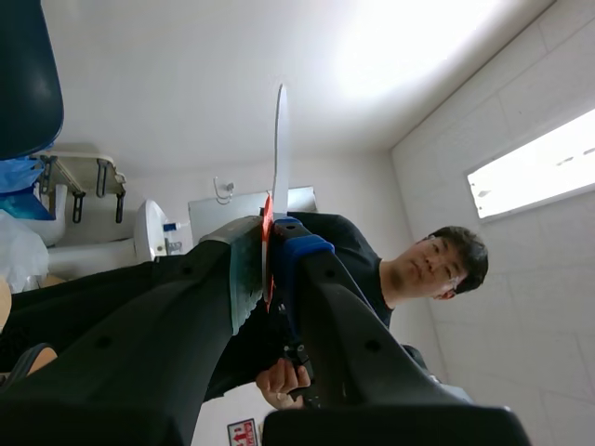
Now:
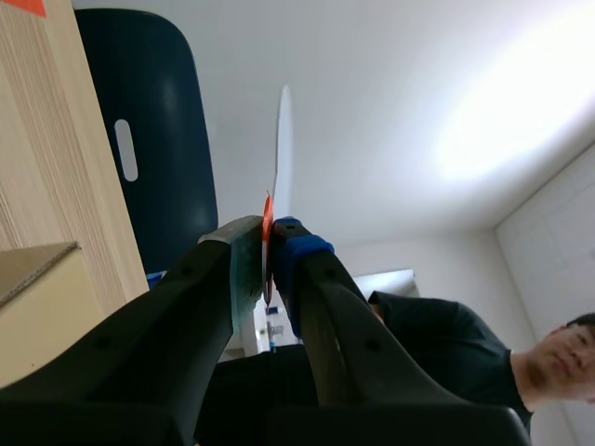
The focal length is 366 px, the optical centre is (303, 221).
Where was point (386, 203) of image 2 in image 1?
[286, 117]
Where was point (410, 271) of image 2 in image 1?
[311, 189]
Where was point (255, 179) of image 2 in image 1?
[138, 77]
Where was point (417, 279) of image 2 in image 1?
[316, 195]
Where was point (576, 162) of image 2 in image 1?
[463, 88]
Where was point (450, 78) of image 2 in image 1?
out of view
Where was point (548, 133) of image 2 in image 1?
[442, 55]
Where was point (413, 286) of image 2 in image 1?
[311, 203]
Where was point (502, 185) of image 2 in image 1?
[398, 106]
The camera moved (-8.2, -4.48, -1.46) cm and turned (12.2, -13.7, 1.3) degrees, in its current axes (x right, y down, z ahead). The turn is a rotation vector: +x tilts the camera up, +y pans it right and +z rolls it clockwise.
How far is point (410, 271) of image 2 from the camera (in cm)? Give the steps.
Match in image 1: (311, 189)
Lens distortion: small
Without the rotation = (311, 189) rotated by (-12.2, 13.7, -1.3) degrees = (401, 267)
Disparity in x = 401 - 410 = -9 px, too small to triangulate
Depth by eye ≈ 277.4 cm
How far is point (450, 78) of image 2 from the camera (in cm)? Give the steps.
Match in image 1: out of view, so can't triangulate
Depth by eye ≈ 131.4 cm
